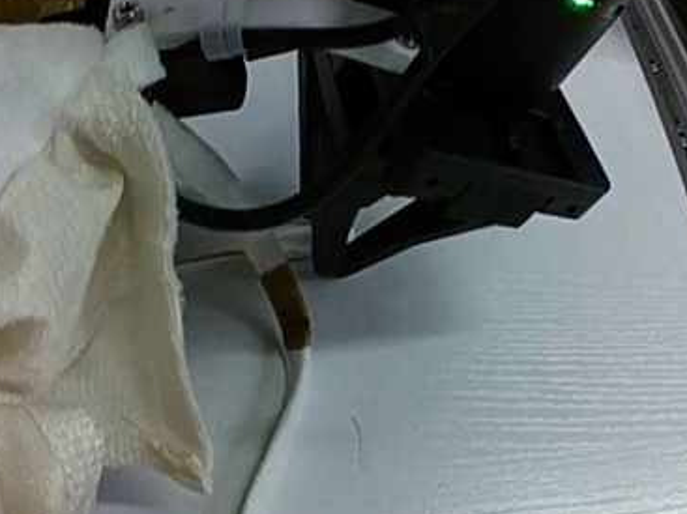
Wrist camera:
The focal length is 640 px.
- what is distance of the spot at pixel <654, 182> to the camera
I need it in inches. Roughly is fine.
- Maybe 10in.
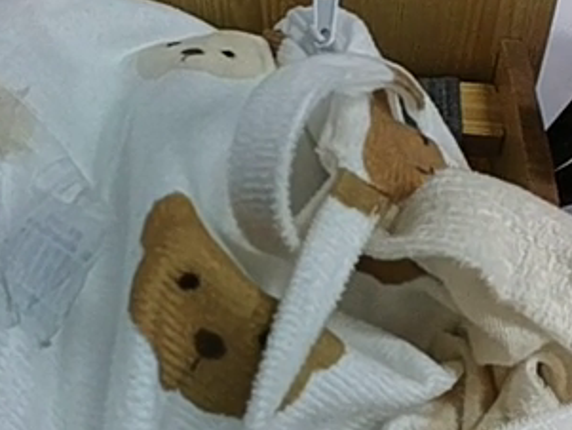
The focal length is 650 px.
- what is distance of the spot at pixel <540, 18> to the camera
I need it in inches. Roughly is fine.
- Maybe 9in.
